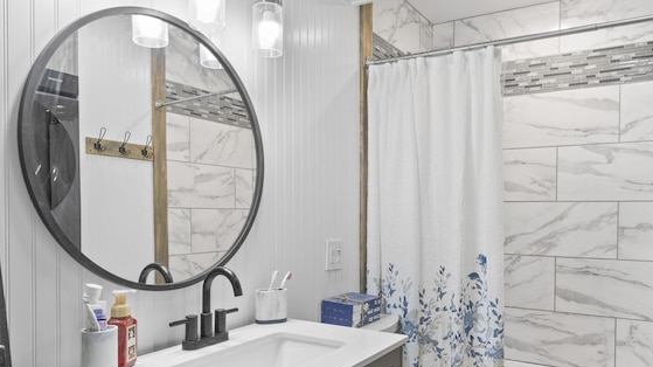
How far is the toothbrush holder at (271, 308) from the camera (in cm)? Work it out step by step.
Edge pixels: (271, 289), (271, 323)
Physical size ≈ 11.6 cm
Size in the image = 323 − 289 = 34 px
Focal length ≈ 480 px
Distance from the camera = focal length × physical size / size in the image = 480 × 11.6 / 34 = 163.8 cm
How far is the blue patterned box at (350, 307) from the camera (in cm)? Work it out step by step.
Edge pixels: (320, 309), (381, 310)
Physical size ≈ 25.1 cm
Size in the image = √((381 − 320)² + (310 − 309)²) = 61 px
Distance from the camera = focal length × physical size / size in the image = 480 × 25.1 / 61 = 197.5 cm
